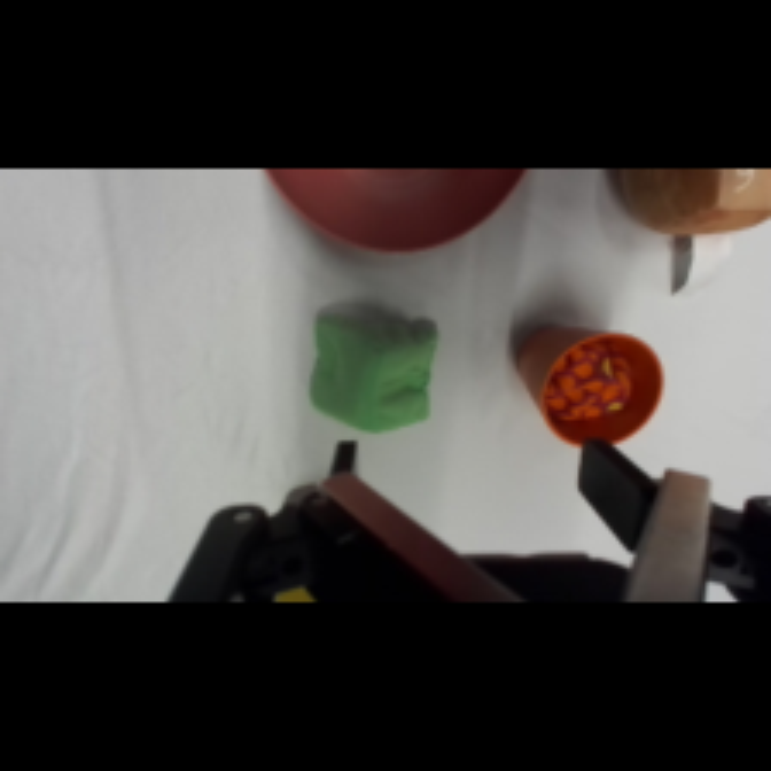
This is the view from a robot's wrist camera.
3D distance between the orange cup seen at (590, 383) and the pink bowl seen at (397, 201):
182 mm.
the green triangle width across:
91 mm.
distance from camera to the pink bowl:
290 mm.
